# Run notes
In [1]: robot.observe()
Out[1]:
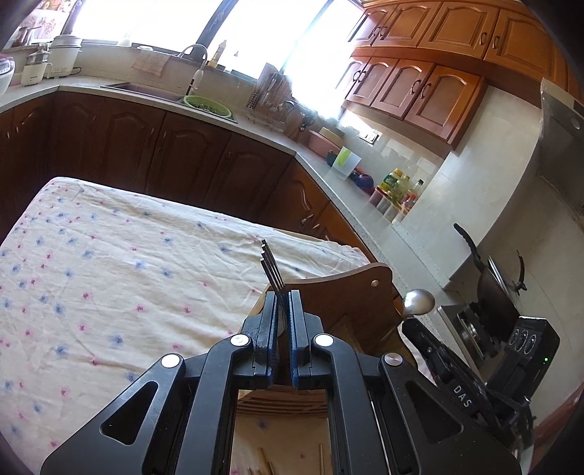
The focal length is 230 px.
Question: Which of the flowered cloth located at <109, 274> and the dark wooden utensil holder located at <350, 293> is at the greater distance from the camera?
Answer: flowered cloth

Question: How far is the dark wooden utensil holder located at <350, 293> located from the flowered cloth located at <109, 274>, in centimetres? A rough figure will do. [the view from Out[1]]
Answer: 27

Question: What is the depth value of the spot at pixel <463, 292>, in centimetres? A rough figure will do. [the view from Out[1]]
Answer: 68

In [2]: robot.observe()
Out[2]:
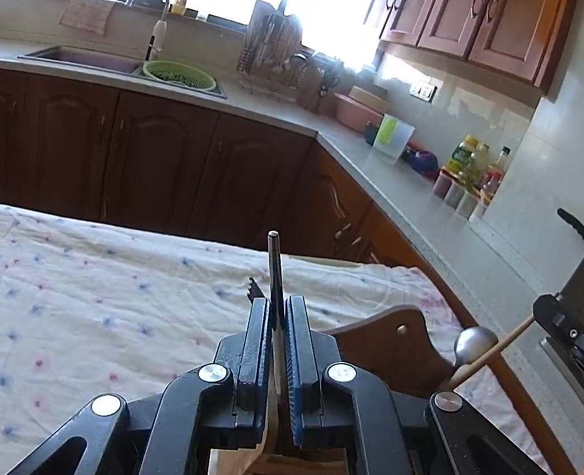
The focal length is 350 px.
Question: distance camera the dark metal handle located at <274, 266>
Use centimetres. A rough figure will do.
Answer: 14

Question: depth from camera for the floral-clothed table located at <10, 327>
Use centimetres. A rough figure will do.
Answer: 24

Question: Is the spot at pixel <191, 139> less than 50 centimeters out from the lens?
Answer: No.

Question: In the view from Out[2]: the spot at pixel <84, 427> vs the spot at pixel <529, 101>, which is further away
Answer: spot at pixel <529, 101>

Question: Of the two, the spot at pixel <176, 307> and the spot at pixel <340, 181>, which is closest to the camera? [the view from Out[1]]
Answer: spot at pixel <176, 307>

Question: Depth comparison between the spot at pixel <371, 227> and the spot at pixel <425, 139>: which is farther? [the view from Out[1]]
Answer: spot at pixel <425, 139>

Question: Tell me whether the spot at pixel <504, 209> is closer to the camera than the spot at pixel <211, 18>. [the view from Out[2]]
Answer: Yes.

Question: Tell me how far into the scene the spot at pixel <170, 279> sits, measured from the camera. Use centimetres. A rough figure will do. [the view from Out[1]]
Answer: 27

